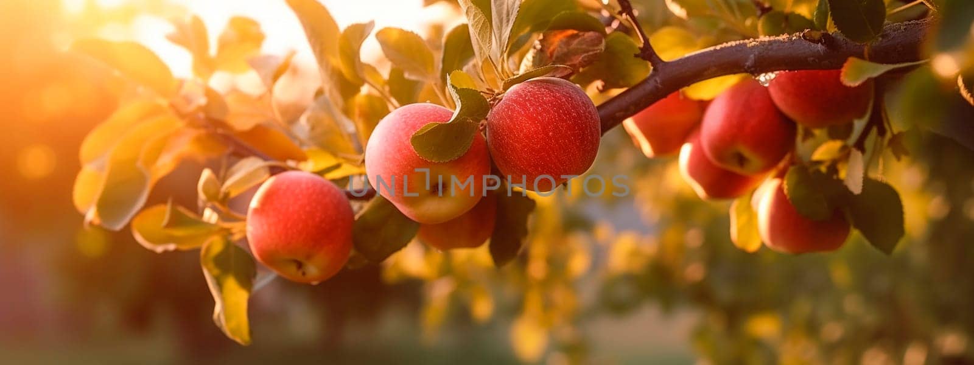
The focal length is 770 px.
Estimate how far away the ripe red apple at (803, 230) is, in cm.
80.9
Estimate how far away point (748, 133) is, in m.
0.796
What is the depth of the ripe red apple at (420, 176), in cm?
58.7
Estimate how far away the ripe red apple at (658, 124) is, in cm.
89.1
